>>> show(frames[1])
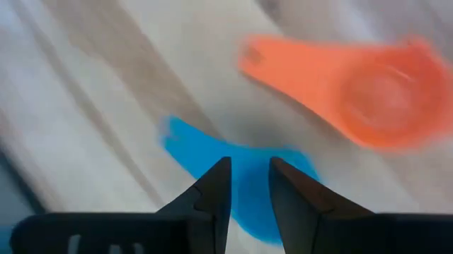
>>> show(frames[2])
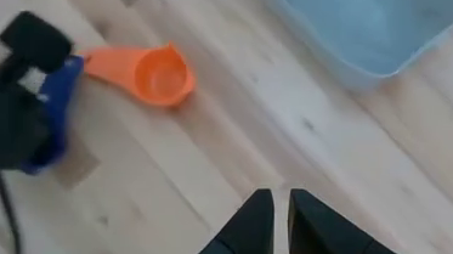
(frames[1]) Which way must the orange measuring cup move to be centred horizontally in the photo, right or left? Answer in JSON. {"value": "left"}
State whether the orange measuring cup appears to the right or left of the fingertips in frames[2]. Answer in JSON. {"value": "left"}
